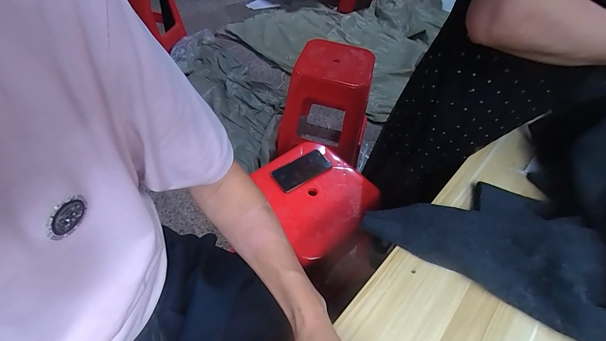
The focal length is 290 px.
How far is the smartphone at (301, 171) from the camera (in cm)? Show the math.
Edge pixels: (277, 183), (325, 157)
Physical size across the view ≈ 15.2 cm
Apparent size = √((325 - 277)² + (183 - 157)²) = 55 px
Depth = focal length × physical size / apparent size = 290 × 15.2 / 55 = 80.1 cm
